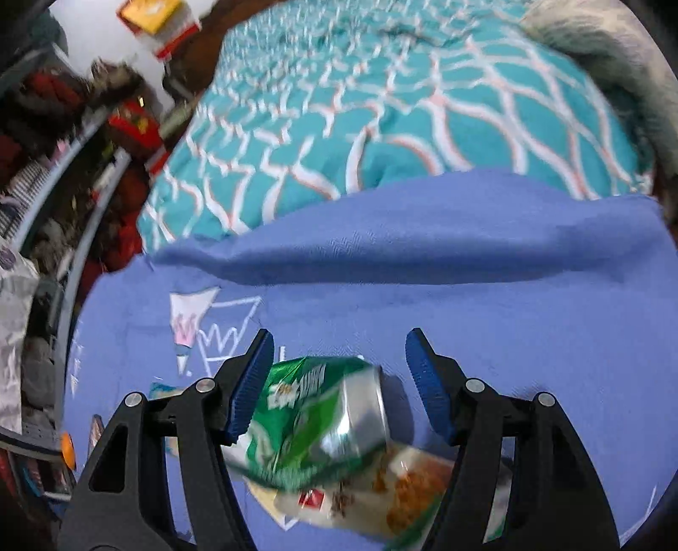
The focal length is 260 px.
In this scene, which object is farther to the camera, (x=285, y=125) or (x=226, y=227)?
(x=285, y=125)

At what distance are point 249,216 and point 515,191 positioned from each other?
0.23m

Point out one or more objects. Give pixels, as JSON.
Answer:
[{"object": "crushed green can", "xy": [322, 415]}]

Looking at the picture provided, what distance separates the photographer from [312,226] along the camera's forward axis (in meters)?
0.19

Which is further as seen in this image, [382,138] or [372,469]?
[382,138]

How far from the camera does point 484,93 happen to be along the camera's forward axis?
0.624ft

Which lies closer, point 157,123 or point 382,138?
point 382,138

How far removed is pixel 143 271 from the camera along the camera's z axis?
0.31 metres

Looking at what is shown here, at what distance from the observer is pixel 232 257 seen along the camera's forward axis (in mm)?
211

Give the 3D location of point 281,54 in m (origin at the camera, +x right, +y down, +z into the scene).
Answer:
(-0.201, -0.768, 0.665)

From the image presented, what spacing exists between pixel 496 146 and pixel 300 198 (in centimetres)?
17.8

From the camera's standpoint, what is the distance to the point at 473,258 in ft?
0.46

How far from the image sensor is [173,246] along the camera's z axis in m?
0.26

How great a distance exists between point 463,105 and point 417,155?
0.09m

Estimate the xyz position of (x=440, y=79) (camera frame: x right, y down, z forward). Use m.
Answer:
(0.135, -0.254, 0.255)

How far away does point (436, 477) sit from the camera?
0.10 metres

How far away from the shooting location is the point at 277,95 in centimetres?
45.5

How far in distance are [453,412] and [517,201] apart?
144 mm
